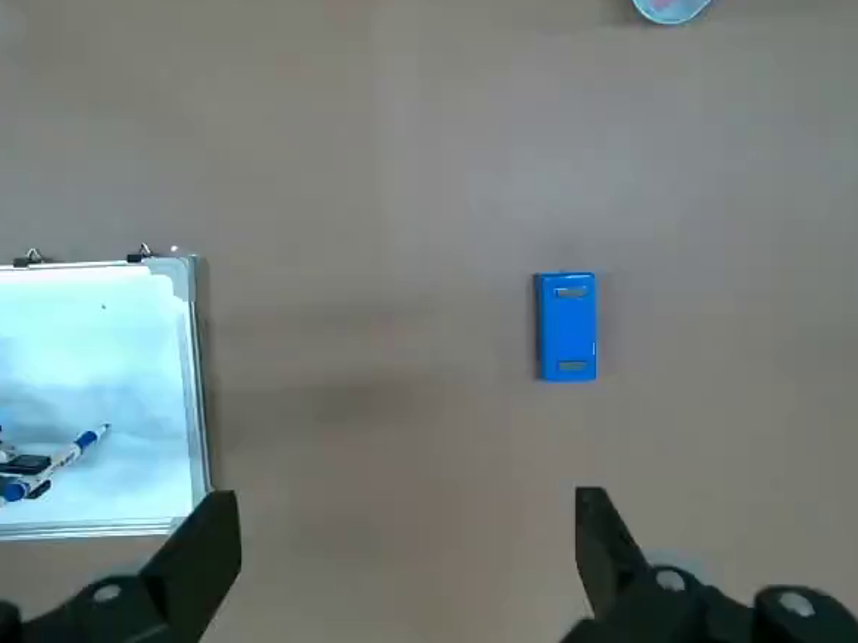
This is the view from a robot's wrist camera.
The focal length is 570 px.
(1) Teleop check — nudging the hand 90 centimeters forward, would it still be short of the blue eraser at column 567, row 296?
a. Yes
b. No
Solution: b. No
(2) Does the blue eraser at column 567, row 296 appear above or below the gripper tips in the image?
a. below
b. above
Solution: b. above
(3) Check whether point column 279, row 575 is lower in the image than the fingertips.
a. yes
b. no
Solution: a. yes
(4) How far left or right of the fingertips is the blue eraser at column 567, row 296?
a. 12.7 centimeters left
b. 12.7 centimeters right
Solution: b. 12.7 centimeters right
